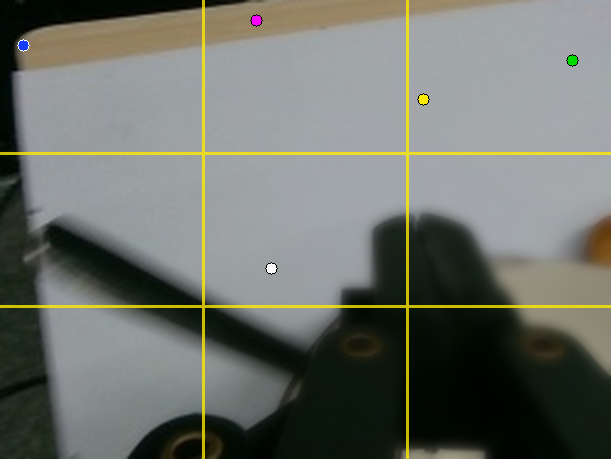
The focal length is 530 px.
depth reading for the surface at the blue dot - 15.1 inches
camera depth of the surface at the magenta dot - 16.4 inches
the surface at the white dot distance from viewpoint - 9.5 inches
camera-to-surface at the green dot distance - 14.9 inches
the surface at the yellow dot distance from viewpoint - 13.1 inches
